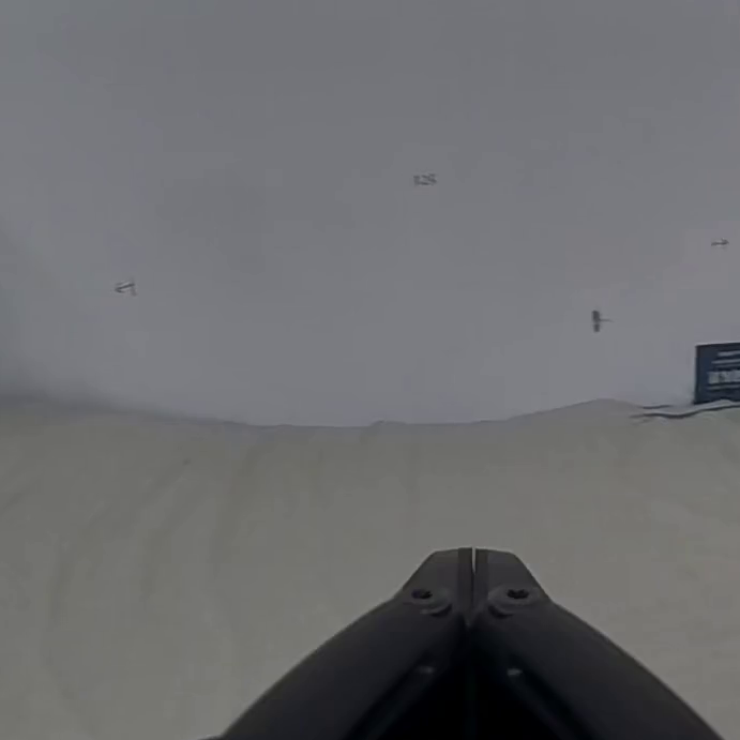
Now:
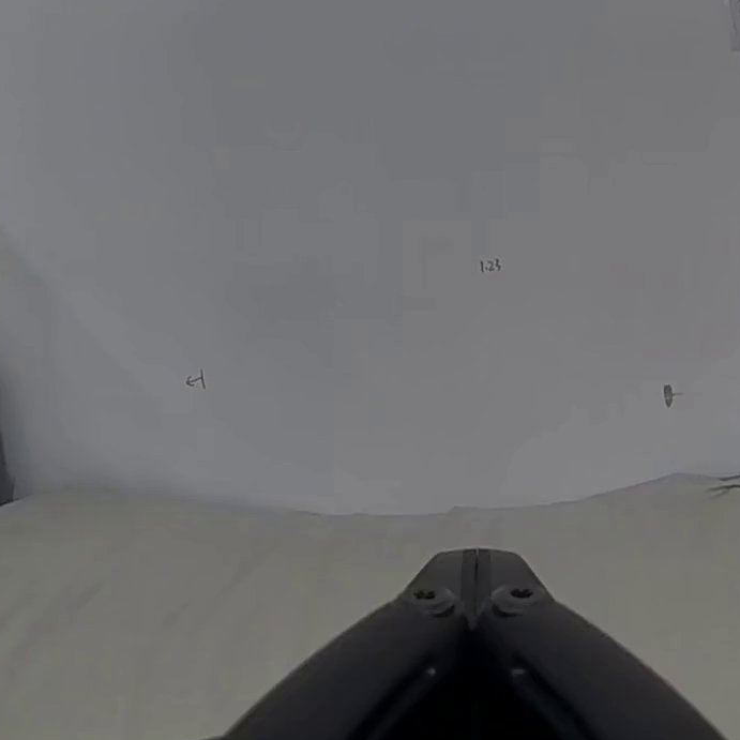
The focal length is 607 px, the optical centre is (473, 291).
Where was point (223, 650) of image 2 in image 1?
[141, 555]
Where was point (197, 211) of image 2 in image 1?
[134, 115]
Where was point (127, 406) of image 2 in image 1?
[57, 314]
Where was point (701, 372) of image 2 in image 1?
[631, 301]
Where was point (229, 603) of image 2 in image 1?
[150, 509]
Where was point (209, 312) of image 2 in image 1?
[141, 217]
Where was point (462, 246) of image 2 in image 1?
[398, 160]
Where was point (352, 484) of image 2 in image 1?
[278, 395]
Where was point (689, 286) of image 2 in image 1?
[624, 215]
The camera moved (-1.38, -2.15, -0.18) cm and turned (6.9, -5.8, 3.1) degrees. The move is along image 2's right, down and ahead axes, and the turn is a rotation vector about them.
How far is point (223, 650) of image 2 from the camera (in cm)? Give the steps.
Same point in image 1: (141, 555)
Lens distortion: too large to triangulate
Estimated depth ≈ 58.5 cm
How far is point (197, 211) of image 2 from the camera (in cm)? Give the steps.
Same point in image 1: (134, 115)
Lens distortion: too large to triangulate
Estimated depth ≈ 120.9 cm
